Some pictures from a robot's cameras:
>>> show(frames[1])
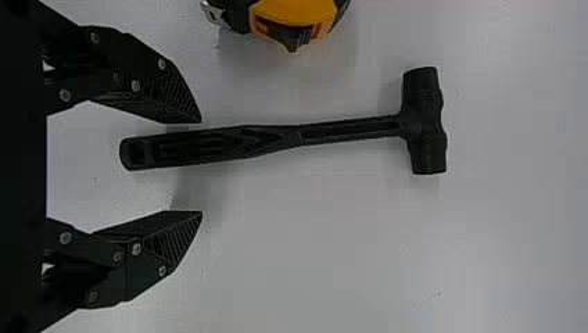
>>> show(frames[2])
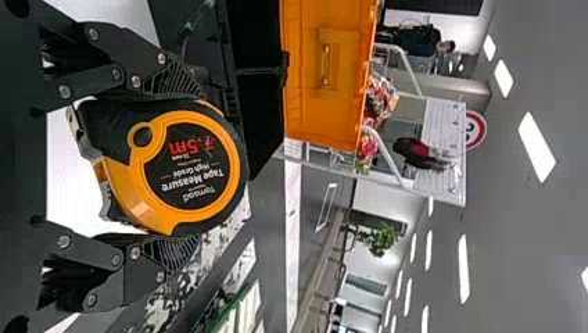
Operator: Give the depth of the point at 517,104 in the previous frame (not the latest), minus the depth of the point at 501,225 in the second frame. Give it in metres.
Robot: -3.767 m.
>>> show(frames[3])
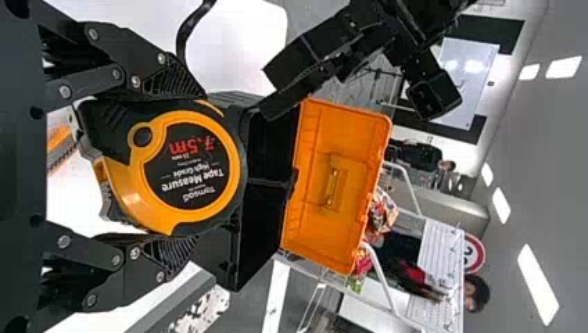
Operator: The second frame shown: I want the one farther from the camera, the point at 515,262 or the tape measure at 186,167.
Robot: The point at 515,262.
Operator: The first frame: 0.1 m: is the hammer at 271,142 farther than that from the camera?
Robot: Yep.
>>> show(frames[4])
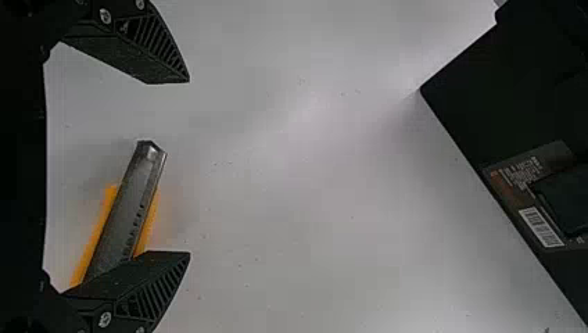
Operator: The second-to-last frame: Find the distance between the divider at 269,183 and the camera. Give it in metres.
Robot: 0.614 m.
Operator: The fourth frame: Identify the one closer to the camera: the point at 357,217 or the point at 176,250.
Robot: The point at 176,250.
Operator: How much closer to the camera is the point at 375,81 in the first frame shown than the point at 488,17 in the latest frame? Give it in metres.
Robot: 0.284 m.
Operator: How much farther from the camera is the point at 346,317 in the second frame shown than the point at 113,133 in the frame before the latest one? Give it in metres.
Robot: 10.796 m.
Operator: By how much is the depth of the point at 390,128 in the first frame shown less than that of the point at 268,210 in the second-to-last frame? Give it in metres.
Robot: 0.483 m.
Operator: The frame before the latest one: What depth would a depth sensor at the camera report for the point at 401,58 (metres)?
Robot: 0.351 m.
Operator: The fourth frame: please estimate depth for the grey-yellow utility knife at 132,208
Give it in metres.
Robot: 0.178 m.
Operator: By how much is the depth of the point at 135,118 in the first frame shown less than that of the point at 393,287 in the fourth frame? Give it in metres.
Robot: 0.054 m.
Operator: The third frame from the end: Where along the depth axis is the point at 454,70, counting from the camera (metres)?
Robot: 6.691 m.
